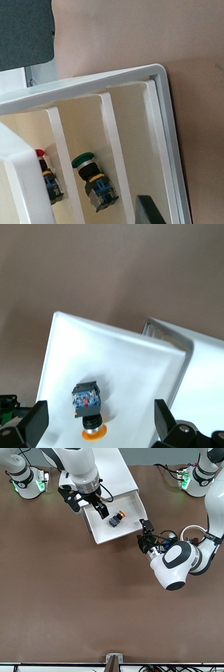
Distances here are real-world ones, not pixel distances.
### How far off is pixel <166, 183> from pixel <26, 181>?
28.4 centimeters

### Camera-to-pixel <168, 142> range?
37.7 centimeters

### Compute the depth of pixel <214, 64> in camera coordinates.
30.4 centimeters

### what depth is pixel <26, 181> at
13.2 centimeters

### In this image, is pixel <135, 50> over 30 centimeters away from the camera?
yes

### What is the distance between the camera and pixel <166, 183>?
38.7 centimeters

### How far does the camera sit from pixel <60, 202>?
39.0 centimeters

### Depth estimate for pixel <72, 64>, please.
64.6 centimeters

